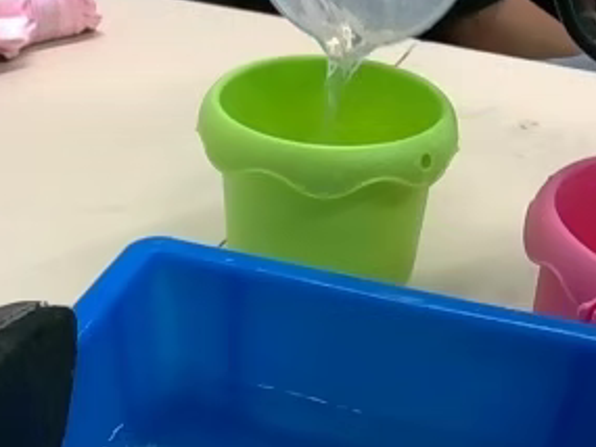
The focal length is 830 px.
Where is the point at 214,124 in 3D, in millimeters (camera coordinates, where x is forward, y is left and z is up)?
(318, 33, 37)

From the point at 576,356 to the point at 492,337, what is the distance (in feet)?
0.083

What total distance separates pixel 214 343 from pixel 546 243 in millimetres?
118

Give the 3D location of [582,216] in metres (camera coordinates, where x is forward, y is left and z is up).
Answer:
(0.316, -0.109, 0.003)

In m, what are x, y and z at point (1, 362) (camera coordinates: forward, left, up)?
(0.075, 0.027, -0.013)

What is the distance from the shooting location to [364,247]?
1.061 feet

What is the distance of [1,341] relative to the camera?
0.255ft

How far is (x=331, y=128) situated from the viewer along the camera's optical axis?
0.396 m

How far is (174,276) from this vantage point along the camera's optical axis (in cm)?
27.8

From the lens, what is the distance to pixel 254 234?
0.326 metres

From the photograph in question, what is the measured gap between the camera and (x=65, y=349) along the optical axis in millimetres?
97

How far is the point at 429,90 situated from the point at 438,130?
0.130ft

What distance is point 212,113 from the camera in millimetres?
322

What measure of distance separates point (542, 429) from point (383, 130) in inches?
6.93

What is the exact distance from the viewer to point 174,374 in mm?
296

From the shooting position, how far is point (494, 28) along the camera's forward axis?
0.874 m
